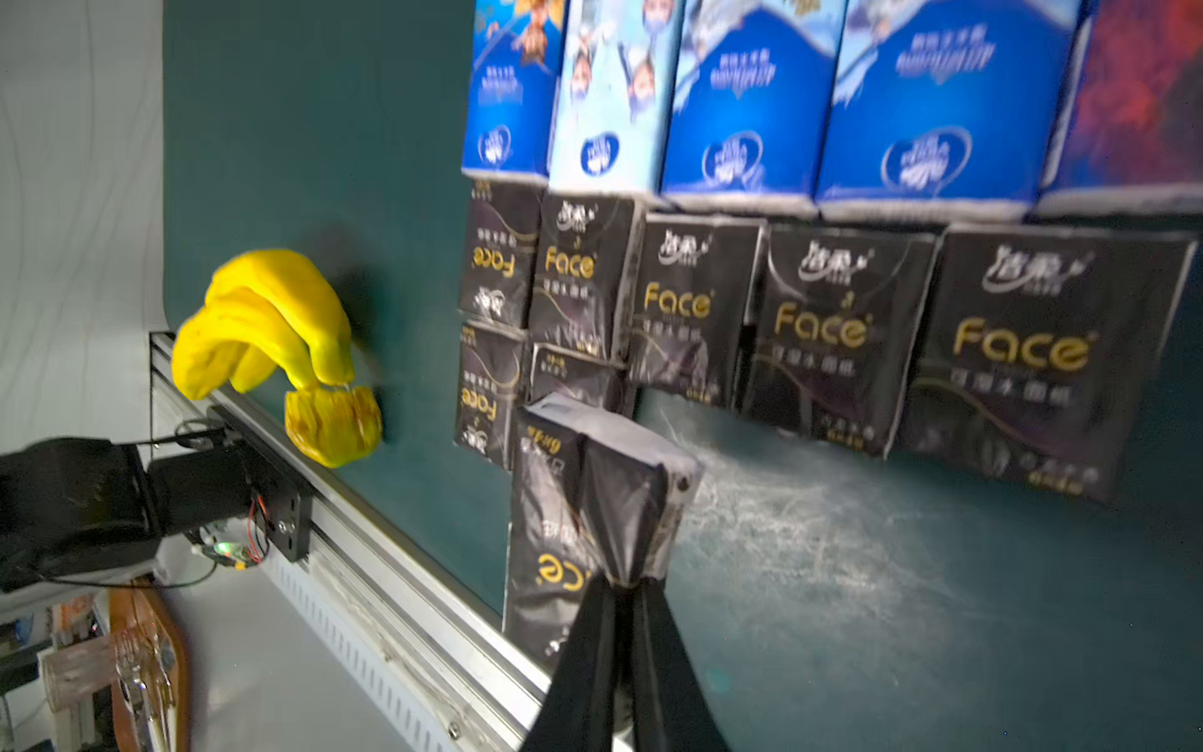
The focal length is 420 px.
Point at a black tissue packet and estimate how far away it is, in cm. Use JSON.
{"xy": [507, 205], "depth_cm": 19.6}
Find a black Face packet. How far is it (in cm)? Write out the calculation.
Position in the image: (699, 259)
Opposite edges: (633, 296), (752, 315)
Apparent size = sqrt((752 - 633)^2 + (315 - 296)^2) = 121 px
True size: about 4.5 cm
Distance = focal length * true size / apparent size = 420 * 4.5 / 121 = 15.6 cm
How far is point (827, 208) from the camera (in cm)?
13.2
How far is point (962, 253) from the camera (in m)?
0.12
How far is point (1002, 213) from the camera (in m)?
0.11
